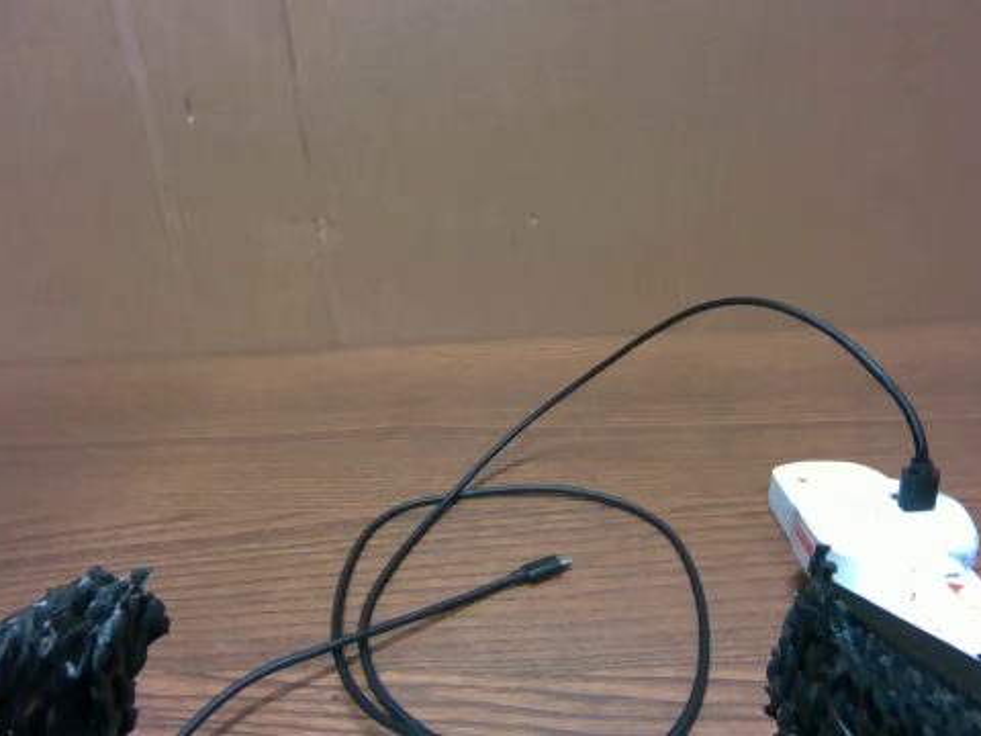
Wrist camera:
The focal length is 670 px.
Lateral shift needed to align the end effector with the black connector @ [916, 497]?
A: right by 19 cm
B: left by 19 cm
=> A: right by 19 cm
How far ahead of your fingertips is the black connector @ [916, 497], counting only the way the gripper faces?
A: 8 cm
B: 16 cm
=> B: 16 cm
